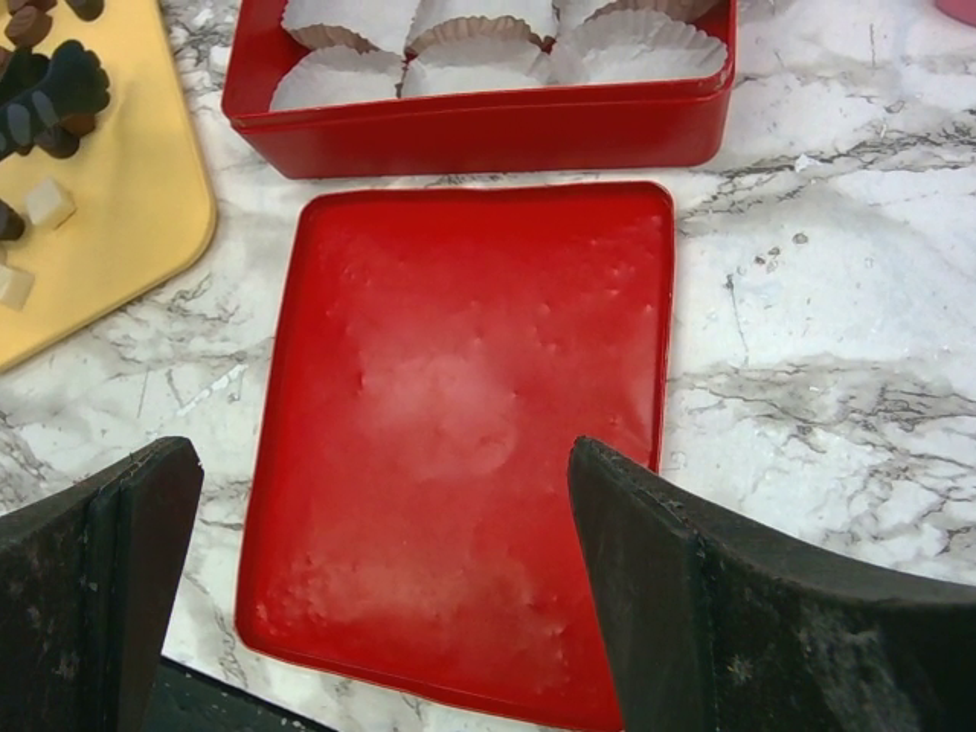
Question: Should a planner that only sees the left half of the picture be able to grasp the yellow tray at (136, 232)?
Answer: Yes

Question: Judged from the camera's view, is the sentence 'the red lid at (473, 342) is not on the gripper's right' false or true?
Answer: False

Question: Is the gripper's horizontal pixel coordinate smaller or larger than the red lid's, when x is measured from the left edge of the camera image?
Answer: Smaller

